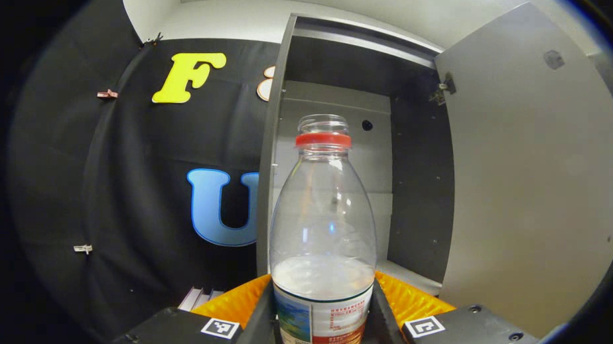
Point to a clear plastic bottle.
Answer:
[322, 242]

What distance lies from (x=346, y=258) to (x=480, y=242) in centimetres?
35.0

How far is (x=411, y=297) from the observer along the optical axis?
8.5 cm

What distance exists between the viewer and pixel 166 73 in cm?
72.4

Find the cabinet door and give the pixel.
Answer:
(535, 183)

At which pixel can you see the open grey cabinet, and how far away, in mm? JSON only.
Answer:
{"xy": [355, 103], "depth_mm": 665}

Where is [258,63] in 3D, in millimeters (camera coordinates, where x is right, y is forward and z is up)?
(-234, 864, 576)

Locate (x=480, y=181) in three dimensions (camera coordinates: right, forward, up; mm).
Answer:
(315, 291, -19)

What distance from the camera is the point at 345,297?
84 millimetres

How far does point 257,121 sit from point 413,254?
2.469 ft

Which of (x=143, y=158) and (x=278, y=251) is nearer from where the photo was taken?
(x=278, y=251)

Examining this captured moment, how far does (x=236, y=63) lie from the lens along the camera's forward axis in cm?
83.2

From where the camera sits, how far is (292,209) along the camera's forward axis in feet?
0.335

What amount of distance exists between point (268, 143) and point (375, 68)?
0.399 m

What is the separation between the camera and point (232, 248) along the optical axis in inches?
27.46

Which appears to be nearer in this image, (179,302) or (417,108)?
(417,108)

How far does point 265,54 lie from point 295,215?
1.061 meters

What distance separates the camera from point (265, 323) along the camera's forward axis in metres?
0.083

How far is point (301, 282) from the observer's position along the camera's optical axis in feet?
0.292
